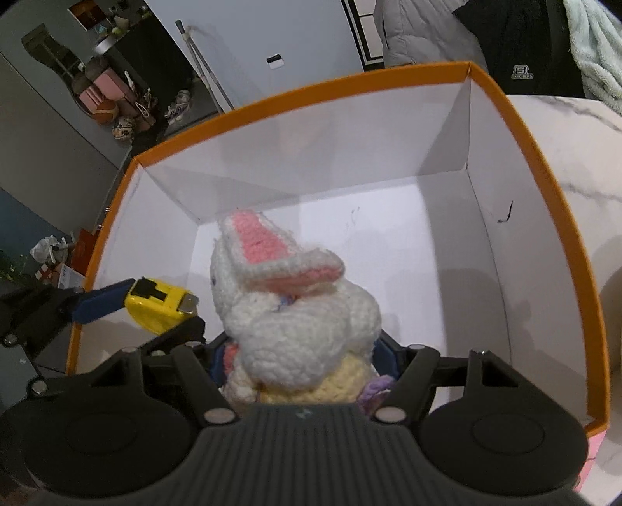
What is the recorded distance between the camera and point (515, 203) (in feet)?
0.424

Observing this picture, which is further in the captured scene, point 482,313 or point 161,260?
point 161,260

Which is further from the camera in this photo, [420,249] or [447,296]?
[420,249]

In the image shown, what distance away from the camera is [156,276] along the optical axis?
24.7 cm

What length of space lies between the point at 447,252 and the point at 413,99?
116mm

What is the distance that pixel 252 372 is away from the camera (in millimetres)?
83

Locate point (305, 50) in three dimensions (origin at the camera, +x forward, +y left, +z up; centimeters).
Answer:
(128.3, 0.8, 116.4)

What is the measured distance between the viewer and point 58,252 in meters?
1.336

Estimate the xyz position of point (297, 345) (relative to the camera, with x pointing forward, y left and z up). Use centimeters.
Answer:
(8.0, 0.3, -2.3)

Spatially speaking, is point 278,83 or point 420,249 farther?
point 278,83

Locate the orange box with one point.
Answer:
(560, 234)

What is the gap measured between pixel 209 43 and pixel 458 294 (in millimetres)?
1688

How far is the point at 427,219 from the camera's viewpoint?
0.726 feet

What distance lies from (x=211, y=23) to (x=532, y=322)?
1.707 meters

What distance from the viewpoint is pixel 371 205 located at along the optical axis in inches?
9.65

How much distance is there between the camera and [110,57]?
1559mm

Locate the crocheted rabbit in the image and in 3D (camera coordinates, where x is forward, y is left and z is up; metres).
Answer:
[296,311], at (0.088, 0.003, -0.015)

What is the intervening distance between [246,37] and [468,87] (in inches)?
61.25

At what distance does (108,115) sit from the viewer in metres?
1.710
